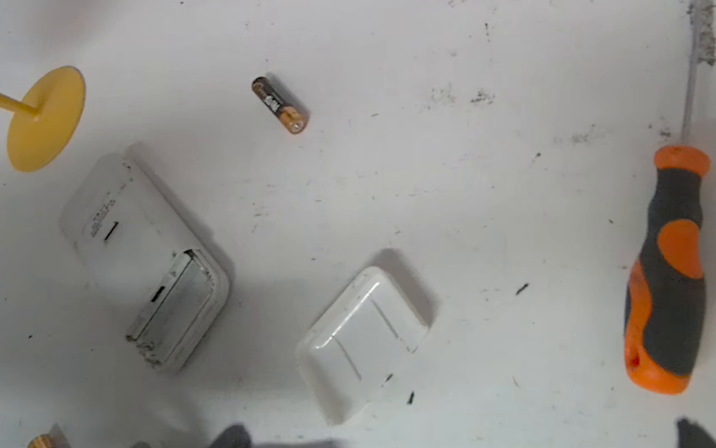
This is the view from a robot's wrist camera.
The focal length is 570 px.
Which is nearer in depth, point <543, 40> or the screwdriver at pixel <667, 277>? the screwdriver at pixel <667, 277>
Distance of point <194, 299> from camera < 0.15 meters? no
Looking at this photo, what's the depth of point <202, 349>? 31.7 centimeters
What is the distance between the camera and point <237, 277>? 31.4 centimeters
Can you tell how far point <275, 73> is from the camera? 33.5 centimeters
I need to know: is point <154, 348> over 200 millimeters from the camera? yes
